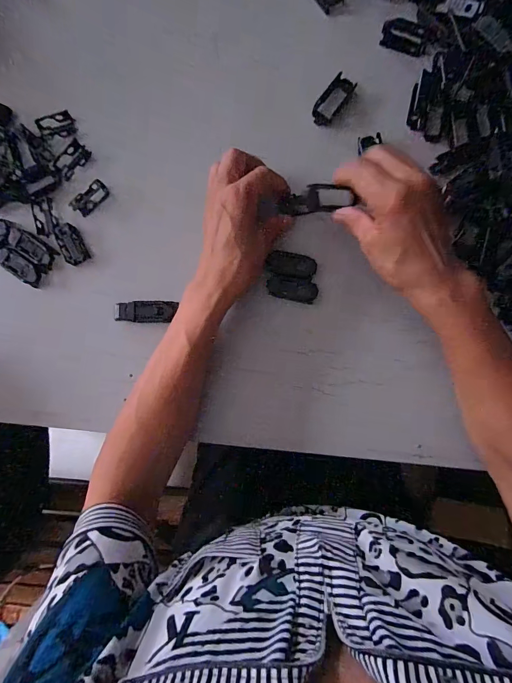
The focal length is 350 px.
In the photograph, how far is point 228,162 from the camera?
0.311 m

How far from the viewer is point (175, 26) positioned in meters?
0.378

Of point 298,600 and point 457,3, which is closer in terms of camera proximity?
point 298,600

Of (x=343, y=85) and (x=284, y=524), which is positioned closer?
(x=284, y=524)

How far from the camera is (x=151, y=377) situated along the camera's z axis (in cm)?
31.1

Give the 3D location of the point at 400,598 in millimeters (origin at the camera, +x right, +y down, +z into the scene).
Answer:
(90, 161, 219)

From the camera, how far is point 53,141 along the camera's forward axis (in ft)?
1.219

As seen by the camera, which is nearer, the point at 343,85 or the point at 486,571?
the point at 486,571

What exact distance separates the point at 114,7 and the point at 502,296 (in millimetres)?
500

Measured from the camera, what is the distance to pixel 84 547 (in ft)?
0.834

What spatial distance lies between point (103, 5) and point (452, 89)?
371mm

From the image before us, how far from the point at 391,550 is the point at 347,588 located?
1.66 inches

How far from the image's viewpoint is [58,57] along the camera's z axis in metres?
0.378

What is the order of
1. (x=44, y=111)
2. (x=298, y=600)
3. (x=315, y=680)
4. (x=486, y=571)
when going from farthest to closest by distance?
1. (x=44, y=111)
2. (x=486, y=571)
3. (x=298, y=600)
4. (x=315, y=680)

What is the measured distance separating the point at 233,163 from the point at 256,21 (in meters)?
0.201

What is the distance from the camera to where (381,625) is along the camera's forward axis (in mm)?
197

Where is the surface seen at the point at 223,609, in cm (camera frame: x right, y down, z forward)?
(-2.0, 16.3, 21.4)

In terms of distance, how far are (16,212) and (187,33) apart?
268mm

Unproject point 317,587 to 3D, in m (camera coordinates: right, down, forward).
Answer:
(0.040, 0.159, 0.226)

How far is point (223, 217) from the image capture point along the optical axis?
30.0 cm

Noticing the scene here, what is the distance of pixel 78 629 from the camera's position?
208 mm

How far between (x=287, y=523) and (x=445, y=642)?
0.405 feet

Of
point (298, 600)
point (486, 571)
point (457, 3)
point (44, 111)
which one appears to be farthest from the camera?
point (44, 111)
